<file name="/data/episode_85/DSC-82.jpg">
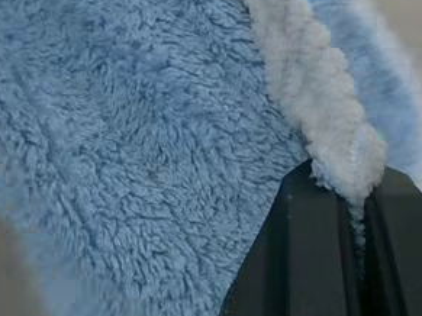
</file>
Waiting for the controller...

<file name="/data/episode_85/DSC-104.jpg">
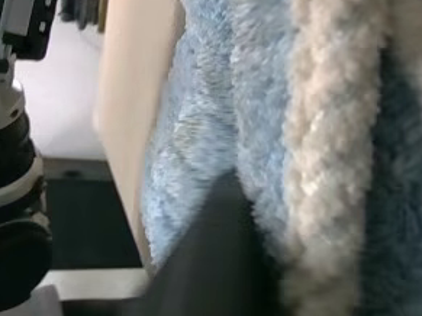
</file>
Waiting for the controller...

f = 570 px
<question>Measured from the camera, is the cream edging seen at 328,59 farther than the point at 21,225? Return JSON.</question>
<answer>{"value": false}</answer>
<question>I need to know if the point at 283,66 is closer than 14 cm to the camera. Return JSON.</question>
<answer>{"value": true}</answer>
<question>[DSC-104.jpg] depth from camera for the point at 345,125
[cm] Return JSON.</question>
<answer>{"value_cm": 6.2}</answer>
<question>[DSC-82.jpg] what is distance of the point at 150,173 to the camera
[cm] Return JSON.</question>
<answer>{"value_cm": 10.4}</answer>
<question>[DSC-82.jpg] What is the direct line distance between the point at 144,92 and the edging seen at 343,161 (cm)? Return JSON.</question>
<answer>{"value_cm": 4.2}</answer>
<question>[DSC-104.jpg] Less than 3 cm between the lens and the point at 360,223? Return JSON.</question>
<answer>{"value": false}</answer>
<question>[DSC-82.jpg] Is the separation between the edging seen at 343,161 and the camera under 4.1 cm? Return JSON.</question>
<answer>{"value": false}</answer>
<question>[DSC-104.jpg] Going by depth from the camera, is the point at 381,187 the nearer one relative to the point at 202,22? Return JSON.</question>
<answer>{"value": true}</answer>
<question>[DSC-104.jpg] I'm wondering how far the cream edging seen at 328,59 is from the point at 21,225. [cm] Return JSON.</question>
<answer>{"value_cm": 32.4}</answer>
